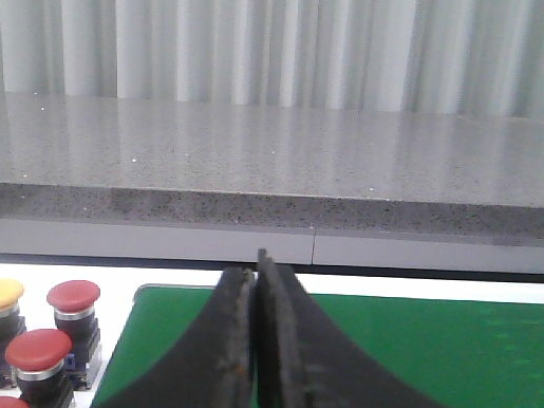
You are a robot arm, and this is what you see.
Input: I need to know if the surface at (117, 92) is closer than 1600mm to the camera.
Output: yes
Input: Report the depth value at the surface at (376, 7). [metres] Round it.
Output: 1.03m
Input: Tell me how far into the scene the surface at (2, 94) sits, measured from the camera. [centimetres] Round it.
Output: 102cm
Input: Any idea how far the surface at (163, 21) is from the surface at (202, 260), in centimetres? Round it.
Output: 59cm
